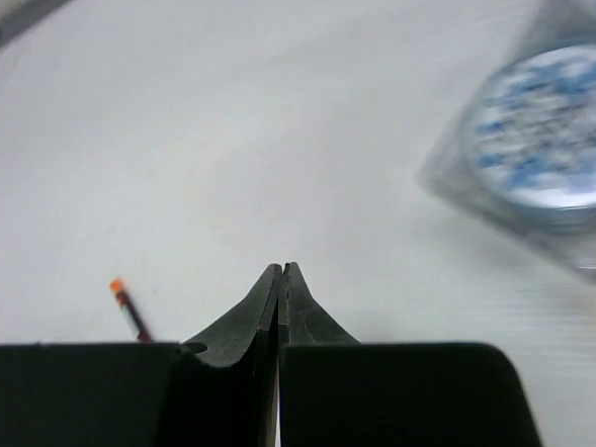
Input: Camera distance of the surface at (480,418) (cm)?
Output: 3.0 cm
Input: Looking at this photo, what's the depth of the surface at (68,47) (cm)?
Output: 45.7 cm
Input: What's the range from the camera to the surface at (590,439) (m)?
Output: 0.185 m
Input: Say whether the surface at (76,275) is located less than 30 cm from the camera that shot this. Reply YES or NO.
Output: NO
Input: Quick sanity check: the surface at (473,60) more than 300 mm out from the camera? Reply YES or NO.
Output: NO
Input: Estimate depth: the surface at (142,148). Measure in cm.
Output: 36.8 cm
